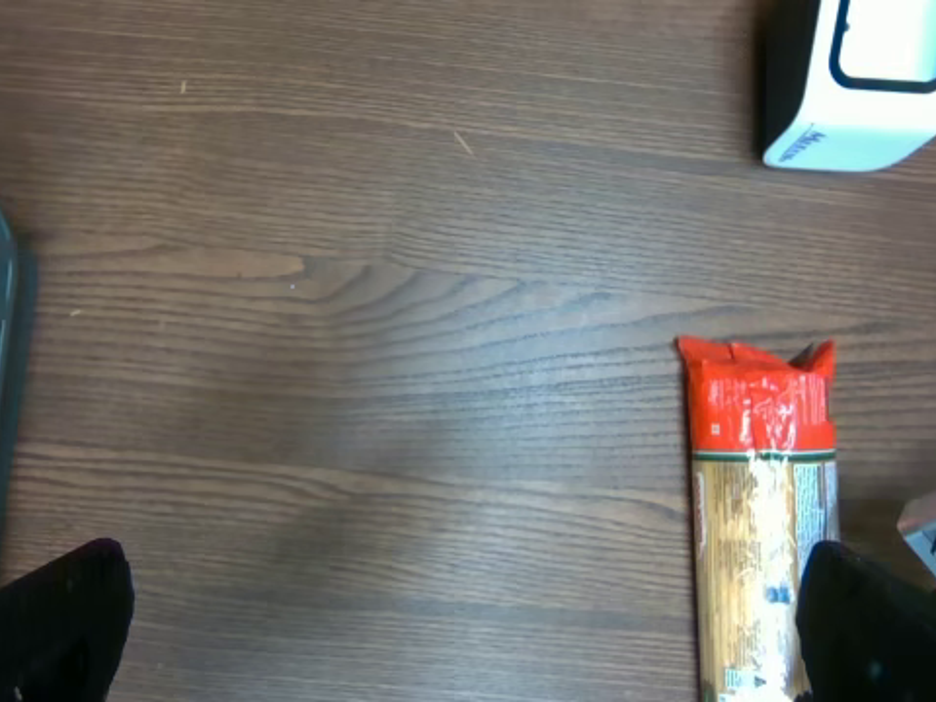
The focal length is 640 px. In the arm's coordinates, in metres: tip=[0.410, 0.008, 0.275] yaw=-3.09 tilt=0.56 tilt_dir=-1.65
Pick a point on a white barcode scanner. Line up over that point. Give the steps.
White barcode scanner: pixel (864, 55)
Going straight down, the gripper lands at: (413, 457)
Error right in the picture: about 0.241 m
Error up in the picture: about 0.225 m
Picture right, in the arm's axes = (cos(yaw), sin(yaw)) = (cos(-3.09), sin(-3.09)) = (-0.999, -0.052)
Picture up, in the arm's axes = (-sin(yaw), cos(yaw)) = (0.052, -0.999)
Move = error right * picture right + error up * picture up = 0.241 * (-0.999, -0.052) + 0.225 * (0.052, -0.999) = (-0.229, -0.237) m
Goal = tip + move = (0.410, 0.008) + (-0.229, -0.237) = (0.181, -0.229) m
Distance to move = sqrt((-0.229)^2 + (-0.237)^2) = 0.330 m
Lined up to begin with (within 0.02 m)? 0.330 >= 0.02, so no
